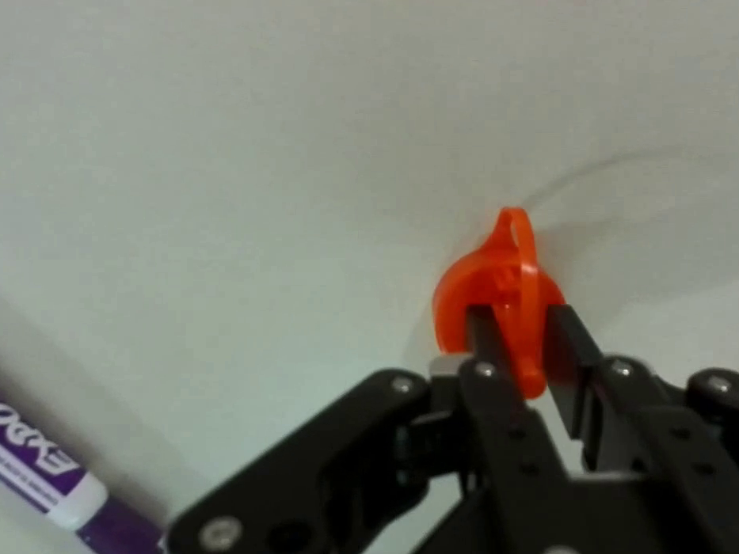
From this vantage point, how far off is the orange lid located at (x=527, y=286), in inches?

6.0 inches

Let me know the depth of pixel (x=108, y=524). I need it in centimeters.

19.7 centimeters

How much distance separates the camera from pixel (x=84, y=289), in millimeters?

184 millimeters

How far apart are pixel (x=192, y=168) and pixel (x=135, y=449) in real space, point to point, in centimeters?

9.9 centimeters

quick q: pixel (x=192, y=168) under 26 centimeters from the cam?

yep

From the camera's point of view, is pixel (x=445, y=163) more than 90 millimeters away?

yep

